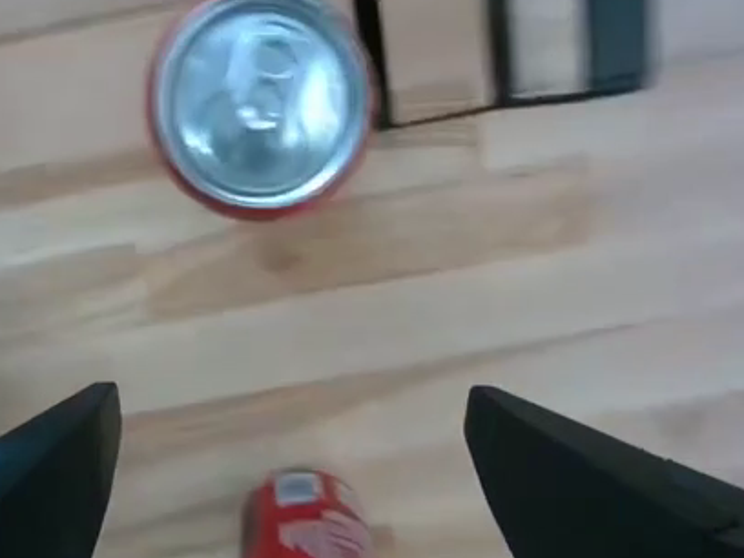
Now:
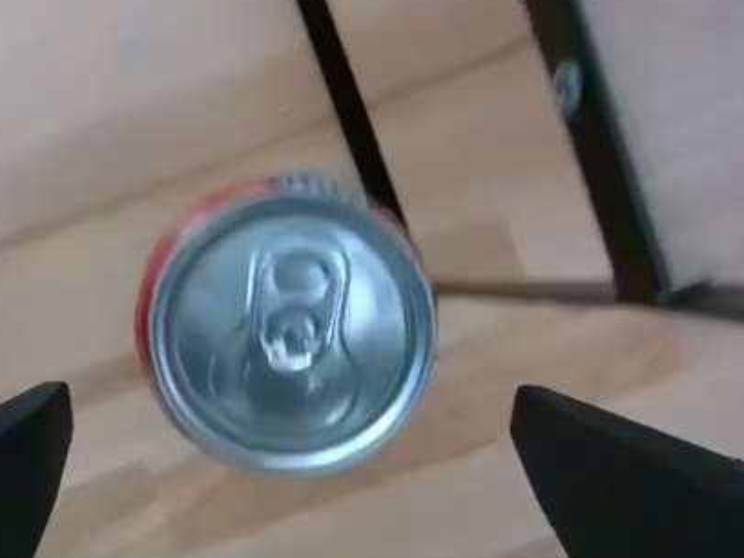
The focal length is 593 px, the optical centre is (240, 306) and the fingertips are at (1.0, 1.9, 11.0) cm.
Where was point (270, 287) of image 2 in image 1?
[251, 65]
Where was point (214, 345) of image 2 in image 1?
[206, 106]
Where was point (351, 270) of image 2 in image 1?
[309, 62]
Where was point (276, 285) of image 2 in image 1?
[255, 64]
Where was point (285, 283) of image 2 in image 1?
[262, 64]
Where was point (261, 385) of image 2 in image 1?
[238, 141]
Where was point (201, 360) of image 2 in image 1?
[195, 116]
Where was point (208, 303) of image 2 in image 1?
[205, 73]
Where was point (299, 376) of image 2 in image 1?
[266, 136]
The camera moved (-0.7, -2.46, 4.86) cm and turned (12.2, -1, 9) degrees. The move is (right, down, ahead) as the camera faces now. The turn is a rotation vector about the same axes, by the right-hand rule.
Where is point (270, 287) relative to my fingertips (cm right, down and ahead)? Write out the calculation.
In image 1: (251, 65)
Lens distortion: small
With the camera's turn undone = (251, 65) rotated by (-12.2, 1, -9) degrees = (234, 202)
Shift in y = 202 - 287 = -85 px
Pixels from centre = 202 - 306 = -104 px
Depth = (focal length * move down - pixels from centre * move ahead) / shift = (593 * (-2.46) - (-104) * 4.86) / (-85) = (-1458.78 - (-505.44)) / (-85) = -953.34 / (-85) = 11.2 cm
Right of the camera = (x - centre x) * depth / focal length = (270 - 240) * 11.2 / 593 = 0.6 cm
Down from the camera = (y - centre y) * depth / focal length = (287 - 306) * 11.2 / 593 = -0.4 cm
Offset = (right, down, depth) - fingertips = (0.6, -0.4, 11.2) - (1.0, 1.9, 11.0) = (-0.4, -2.3, 0.2) cm
If I closed now, would that point be between the fingertips? no
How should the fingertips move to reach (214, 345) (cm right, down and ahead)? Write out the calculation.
In image 1: (206, 106)
Lens distortion: small
With the camera's turn undone = (206, 106) rotated by (-12.2, 1, -9) degrees = (198, 245)
Shift in y = 245 - 345 = -100 px
Pixels from centre = 245 - 306 = -61 px
Depth = (focal length * move down - pixels from centre * move ahead) / shift = (593 * (-2.46) - (-61) * 4.86) / (-100) = (-1458.78 - (-296.46)) / (-100) = -1162.32 / (-100) = 11.6 cm
Right of the camera = (x - centre x) * depth / focal length = (214 - 240) * 11.6 / 593 = -0.5 cm
Down from the camera = (y - centre y) * depth / focal length = (345 - 306) * 11.6 / 593 = 0.8 cm
Offset = (right, down, depth) - fingertips = (-0.5, 0.8, 11.6) - (1.0, 1.9, 11.0) = (-1.5, -1.1, 0.6) cm
If I closed now, would that point be between the fingertips? maybe
